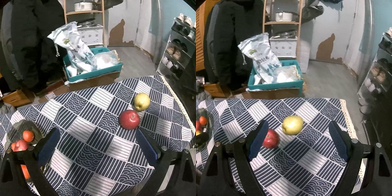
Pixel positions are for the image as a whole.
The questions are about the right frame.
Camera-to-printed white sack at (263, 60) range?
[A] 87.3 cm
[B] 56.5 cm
B
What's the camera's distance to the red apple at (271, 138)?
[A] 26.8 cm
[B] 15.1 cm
A
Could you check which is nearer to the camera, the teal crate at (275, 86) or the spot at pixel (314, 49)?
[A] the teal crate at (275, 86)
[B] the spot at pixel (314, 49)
A
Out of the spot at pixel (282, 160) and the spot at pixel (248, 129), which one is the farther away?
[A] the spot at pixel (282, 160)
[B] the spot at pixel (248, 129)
B
